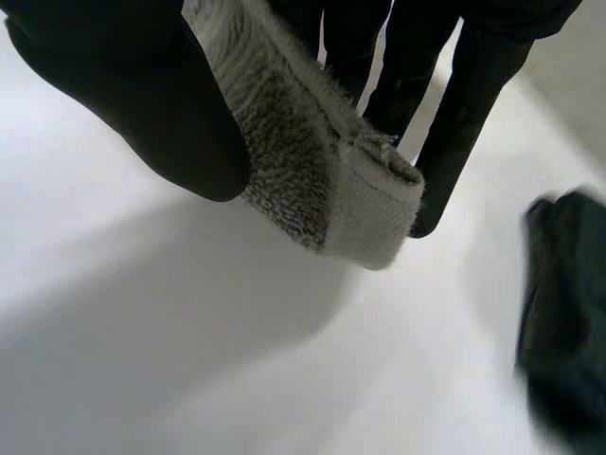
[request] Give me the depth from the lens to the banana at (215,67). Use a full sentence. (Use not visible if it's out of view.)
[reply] not visible
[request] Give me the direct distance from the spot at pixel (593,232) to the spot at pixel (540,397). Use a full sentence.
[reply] From the spot at pixel (593,232) to the spot at pixel (540,397) it is 11.7cm.
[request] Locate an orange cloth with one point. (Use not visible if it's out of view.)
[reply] not visible
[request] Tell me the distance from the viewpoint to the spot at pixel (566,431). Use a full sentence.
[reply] The z-distance from the camera to the spot at pixel (566,431) is 20.8cm.
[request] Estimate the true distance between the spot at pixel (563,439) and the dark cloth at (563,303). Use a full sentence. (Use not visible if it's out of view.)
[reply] The 3D distance between the spot at pixel (563,439) and the dark cloth at (563,303) comes to 7.6cm.
